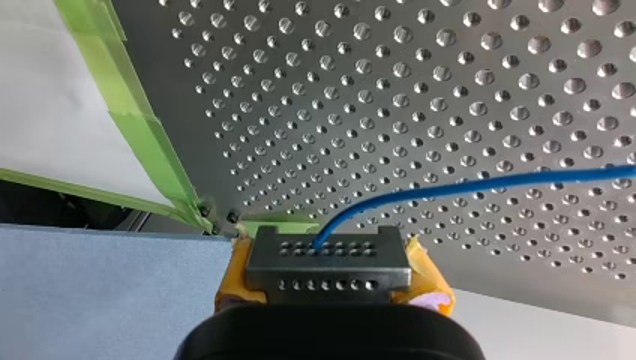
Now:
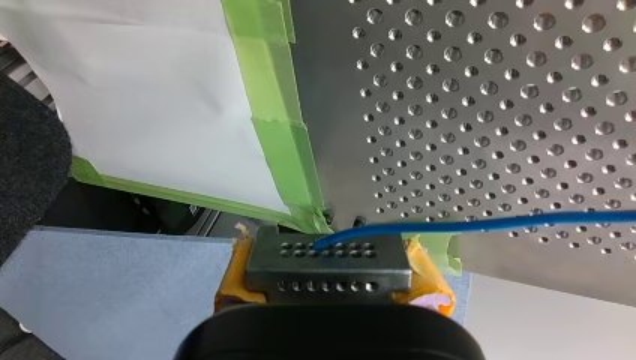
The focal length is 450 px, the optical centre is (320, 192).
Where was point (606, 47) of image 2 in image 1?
[379, 53]
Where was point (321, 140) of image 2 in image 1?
[177, 134]
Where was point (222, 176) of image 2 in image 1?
[102, 169]
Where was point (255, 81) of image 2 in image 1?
[103, 77]
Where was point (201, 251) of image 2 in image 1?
[90, 243]
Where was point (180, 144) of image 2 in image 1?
[56, 137]
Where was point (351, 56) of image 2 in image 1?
[178, 55]
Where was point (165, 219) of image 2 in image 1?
[92, 214]
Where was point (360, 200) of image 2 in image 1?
[227, 193]
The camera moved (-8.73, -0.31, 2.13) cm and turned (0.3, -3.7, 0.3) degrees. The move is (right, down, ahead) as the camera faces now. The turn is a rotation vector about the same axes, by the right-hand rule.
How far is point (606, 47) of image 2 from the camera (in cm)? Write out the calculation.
Same point in image 1: (379, 53)
Lens distortion: small
With the camera's turn undone = (379, 53) rotated by (-0.3, 3.7, -0.3) degrees = (408, 54)
Shift in x = 408 − 606 = -198 px
Pixels from centre = 408 − 320 = 88 px
Depth = (focal length × move right − pixels from centre × move ahead) ÷ shift = (450 × (-8.73) − 88 × 2.13) ÷ (-198) = (-3928.5 − 187.44) ÷ (-198) = -4115.94 ÷ (-198) = 20.8 cm
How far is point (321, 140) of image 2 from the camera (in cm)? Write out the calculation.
Same point in image 1: (177, 134)
Lens distortion: small
With the camera's turn undone = (177, 134) rotated by (-0.3, 3.7, -0.3) degrees = (208, 138)
Shift in x = 208 − 321 = -113 px
Pixels from centre = 208 − 320 = -112 px
Depth = (focal length × move right − pixels from centre × move ahead) ÷ shift = (450 × (-8.73) − (-112) × 2.13) ÷ (-113) = (-3928.5 − (-238.56)) ÷ (-113) = -3689.94 ÷ (-113) = 32.7 cm
